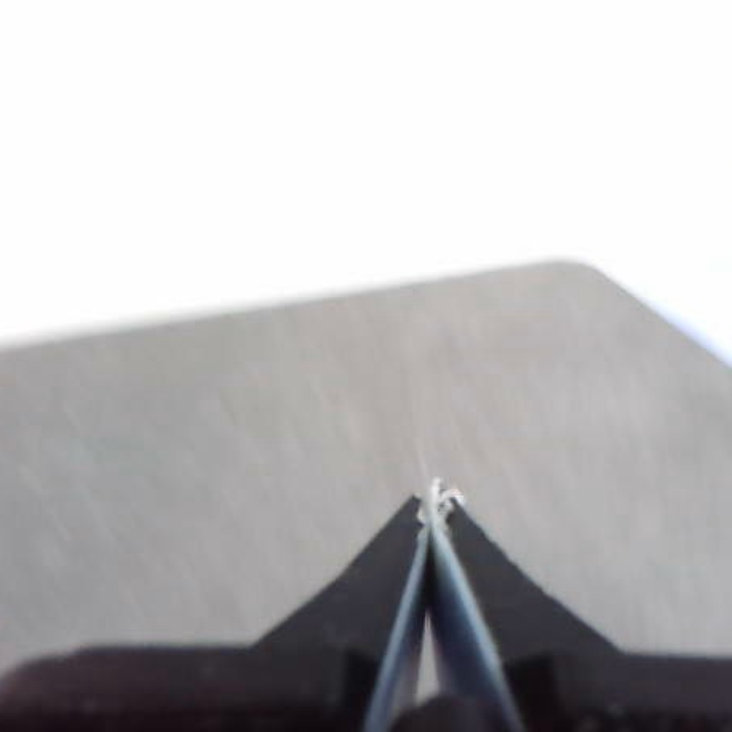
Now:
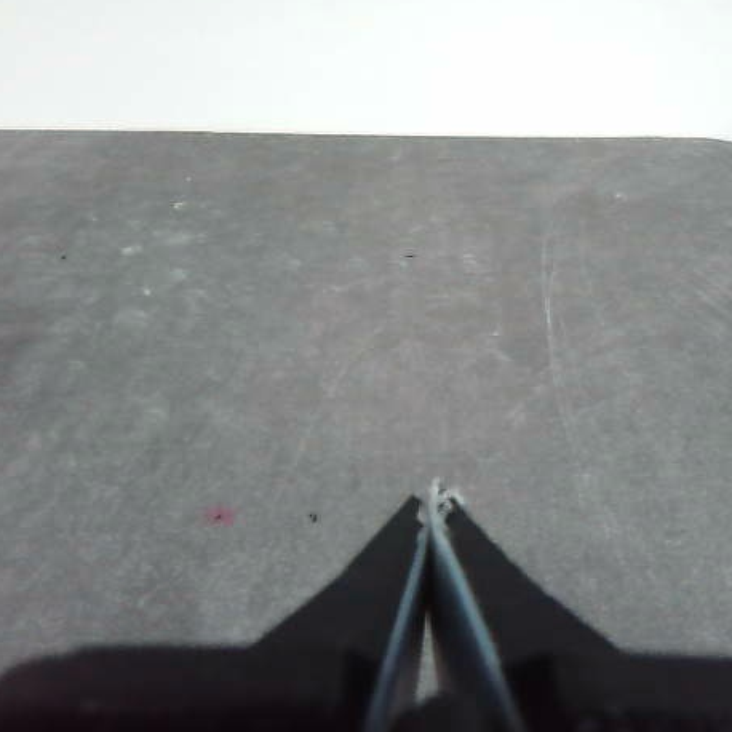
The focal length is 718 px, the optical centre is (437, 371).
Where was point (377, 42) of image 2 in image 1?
[251, 218]
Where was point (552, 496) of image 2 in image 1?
hidden
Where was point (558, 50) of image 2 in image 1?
[414, 201]
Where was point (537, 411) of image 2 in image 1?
hidden
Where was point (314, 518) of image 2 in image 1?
out of view
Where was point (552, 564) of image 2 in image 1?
out of view
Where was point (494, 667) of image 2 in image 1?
on the gripper
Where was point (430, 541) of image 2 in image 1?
on the gripper
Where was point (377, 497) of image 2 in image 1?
hidden
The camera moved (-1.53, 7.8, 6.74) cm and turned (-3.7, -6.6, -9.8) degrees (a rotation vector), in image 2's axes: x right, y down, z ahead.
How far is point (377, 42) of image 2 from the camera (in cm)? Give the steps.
In image 1: (251, 218)
Lens distortion: small
Without the rotation = (251, 218) rotated by (3.7, 6.6, 9.8) degrees = (367, 150)
Parallax in y = 150 − 42 = 108 px
Pixels from centre = 150 − 371 = -221 px
Depth = (focal length × move down − pixels from centre × move ahead) ÷ parallax = (718 × 7.8 − (-221) × 6.74) ÷ 108 = (5600.4 − (-1489.54)) ÷ 108 = 7089.94 ÷ 108 = 65.6 cm
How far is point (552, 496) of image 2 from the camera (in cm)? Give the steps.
In image 1: hidden, so can't triangulate
Depth ≈ 30.9 cm
